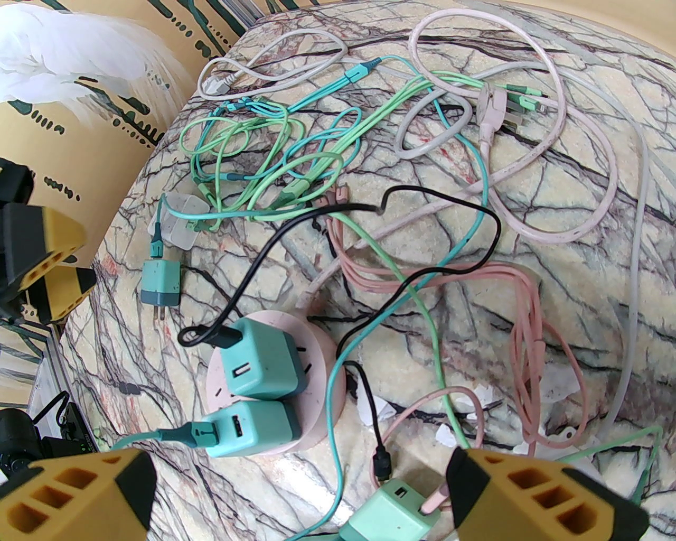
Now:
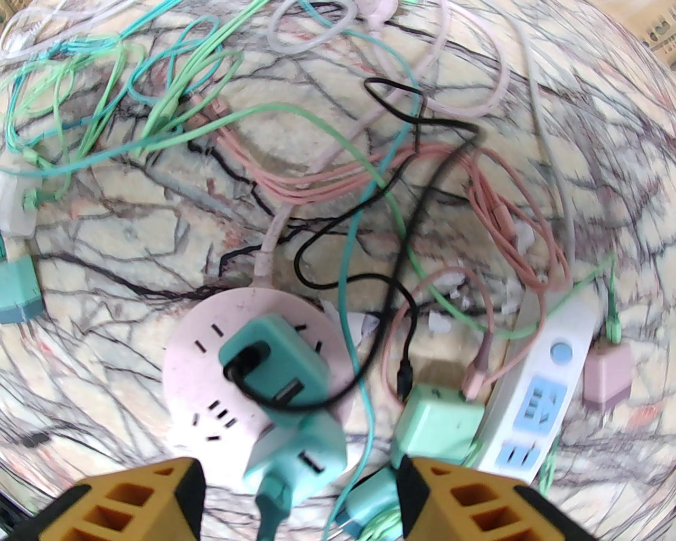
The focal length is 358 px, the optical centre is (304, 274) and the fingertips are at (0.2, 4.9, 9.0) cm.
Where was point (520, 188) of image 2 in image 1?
[586, 328]
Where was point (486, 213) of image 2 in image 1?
[517, 345]
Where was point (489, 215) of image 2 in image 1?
[520, 347]
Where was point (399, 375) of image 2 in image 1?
[374, 458]
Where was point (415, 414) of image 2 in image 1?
[371, 498]
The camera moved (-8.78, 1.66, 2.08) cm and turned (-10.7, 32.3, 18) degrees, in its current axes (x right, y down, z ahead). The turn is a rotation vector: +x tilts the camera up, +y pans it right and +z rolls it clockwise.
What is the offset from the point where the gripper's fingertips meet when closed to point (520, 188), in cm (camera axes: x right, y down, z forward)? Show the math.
Same point in image 1: (586, 328)
Lens distortion: too large to triangulate
Depth ≈ 18.9 cm
Right of the camera ≈ 13.8 cm
Down from the camera ≈ -5.5 cm
Offset = (right, down, depth) - fingertips = (13.8, -5.5, 18.9) - (0.2, 4.9, 9.0) = (13.6, -10.4, 9.9) cm
Between the fingers? no
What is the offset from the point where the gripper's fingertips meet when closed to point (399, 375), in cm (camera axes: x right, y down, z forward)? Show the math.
Same point in image 1: (374, 458)
Lens distortion: too large to triangulate
Depth ≈ 18.6 cm
Right of the camera ≈ 5.3 cm
Down from the camera ≈ 5.6 cm
Offset = (right, down, depth) - fingertips = (5.3, 5.6, 18.6) - (0.2, 4.9, 9.0) = (5.1, 0.7, 9.6) cm
Between the fingers? no
